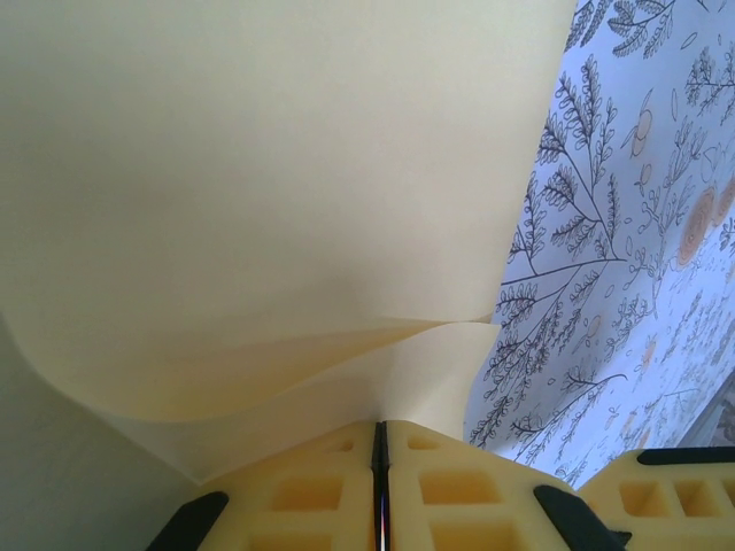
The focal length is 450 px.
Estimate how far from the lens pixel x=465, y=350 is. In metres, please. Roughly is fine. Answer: Pixel x=465, y=350 sits about 0.11 m away.
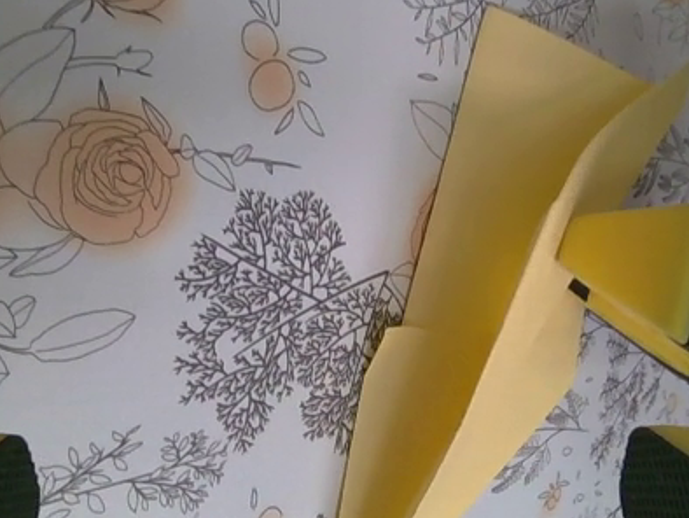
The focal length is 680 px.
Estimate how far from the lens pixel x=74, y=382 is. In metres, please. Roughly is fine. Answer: Pixel x=74, y=382 sits about 0.13 m away.
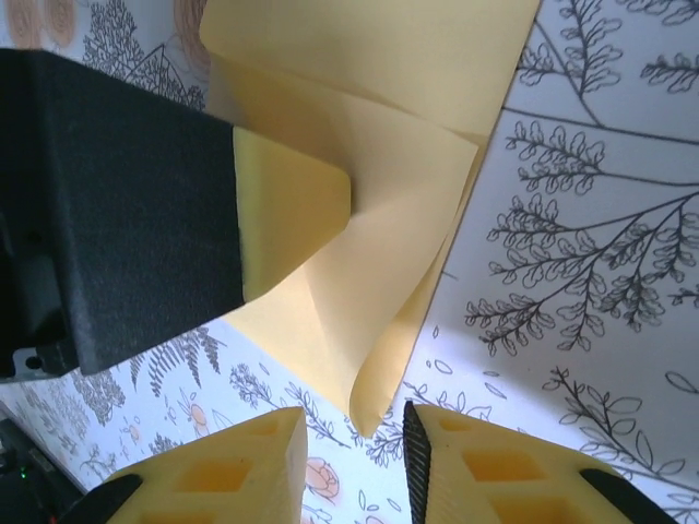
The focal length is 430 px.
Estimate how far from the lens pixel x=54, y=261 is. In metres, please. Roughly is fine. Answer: Pixel x=54, y=261 sits about 0.08 m away.
